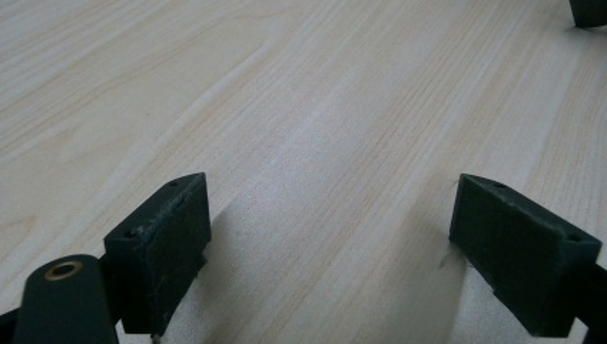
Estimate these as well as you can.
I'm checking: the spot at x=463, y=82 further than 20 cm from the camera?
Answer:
Nope
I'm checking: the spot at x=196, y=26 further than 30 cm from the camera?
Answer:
Nope
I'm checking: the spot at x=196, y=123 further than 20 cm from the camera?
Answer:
Nope
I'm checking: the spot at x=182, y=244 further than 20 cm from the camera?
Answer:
Nope
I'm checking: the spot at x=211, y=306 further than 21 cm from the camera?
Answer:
Nope
